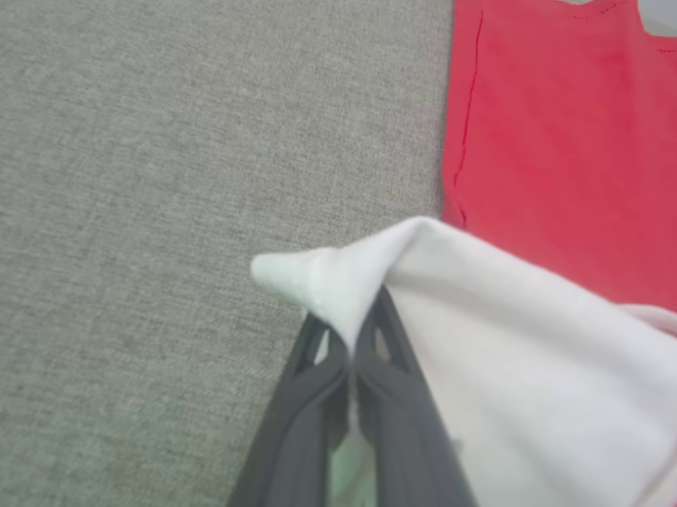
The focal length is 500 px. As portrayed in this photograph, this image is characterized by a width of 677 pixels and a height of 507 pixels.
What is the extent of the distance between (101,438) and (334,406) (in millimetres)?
70

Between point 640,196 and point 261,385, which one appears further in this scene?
point 640,196

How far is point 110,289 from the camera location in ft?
0.442

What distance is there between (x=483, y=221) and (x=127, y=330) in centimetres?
11.2

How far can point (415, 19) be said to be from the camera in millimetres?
242

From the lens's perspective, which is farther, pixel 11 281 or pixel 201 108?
pixel 201 108

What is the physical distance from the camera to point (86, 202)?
0.148 m

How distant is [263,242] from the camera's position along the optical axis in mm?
150

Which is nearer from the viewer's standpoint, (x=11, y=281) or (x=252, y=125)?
(x=11, y=281)

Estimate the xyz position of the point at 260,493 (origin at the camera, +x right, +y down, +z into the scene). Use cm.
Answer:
(-0.9, 2.8, 6.0)

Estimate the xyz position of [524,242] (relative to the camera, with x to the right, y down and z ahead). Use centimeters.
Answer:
(6.2, -0.4, 16.5)

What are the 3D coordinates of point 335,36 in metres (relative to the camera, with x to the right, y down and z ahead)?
(-0.001, -0.094, 0.218)

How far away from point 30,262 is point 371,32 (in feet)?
0.546

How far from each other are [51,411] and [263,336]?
51 millimetres

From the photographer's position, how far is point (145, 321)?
0.132 meters

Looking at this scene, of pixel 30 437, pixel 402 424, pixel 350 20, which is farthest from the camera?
pixel 350 20

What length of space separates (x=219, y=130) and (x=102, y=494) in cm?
11.2

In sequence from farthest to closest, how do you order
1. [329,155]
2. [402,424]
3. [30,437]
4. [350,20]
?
1. [350,20]
2. [329,155]
3. [30,437]
4. [402,424]

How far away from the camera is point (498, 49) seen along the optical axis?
0.233 metres

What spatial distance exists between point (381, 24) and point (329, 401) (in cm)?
20.5

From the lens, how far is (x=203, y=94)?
181 mm

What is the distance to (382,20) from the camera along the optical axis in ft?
0.769

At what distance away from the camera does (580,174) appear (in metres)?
0.193
